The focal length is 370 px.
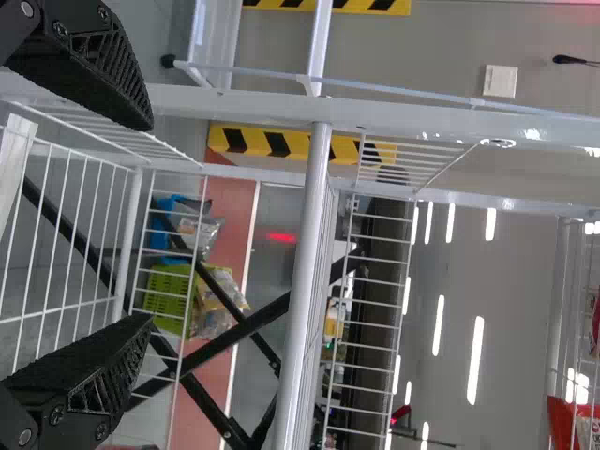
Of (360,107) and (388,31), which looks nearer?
(360,107)

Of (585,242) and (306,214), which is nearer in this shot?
(306,214)

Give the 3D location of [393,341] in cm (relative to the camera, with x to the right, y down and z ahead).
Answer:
(11.2, 14.4, 43.9)

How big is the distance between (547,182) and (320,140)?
5.113 feet

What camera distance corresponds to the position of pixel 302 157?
1523mm

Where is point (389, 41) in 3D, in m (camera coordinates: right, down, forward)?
(0.366, -0.729, 1.483)

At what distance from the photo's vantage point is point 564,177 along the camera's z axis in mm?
1368

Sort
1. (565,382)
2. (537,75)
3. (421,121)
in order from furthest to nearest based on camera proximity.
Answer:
(537,75), (565,382), (421,121)

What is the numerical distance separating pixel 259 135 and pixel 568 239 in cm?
128.0

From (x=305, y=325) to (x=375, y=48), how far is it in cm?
152.3

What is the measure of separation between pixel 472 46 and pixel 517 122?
149.3 centimetres

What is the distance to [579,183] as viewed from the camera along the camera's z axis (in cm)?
140.3

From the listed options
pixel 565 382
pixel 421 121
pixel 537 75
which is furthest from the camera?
pixel 537 75

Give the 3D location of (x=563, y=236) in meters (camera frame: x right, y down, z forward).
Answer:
(0.309, 0.018, 0.425)

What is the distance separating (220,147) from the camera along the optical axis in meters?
1.584

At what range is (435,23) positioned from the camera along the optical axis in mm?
1458

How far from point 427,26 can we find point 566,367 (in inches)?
56.25

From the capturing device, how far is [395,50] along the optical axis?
1476 millimetres

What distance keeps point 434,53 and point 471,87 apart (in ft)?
0.649

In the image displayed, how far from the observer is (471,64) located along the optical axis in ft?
4.664

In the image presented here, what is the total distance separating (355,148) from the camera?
1497 millimetres

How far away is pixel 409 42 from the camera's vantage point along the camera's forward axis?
1469 millimetres

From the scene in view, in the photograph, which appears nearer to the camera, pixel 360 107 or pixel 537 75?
pixel 360 107
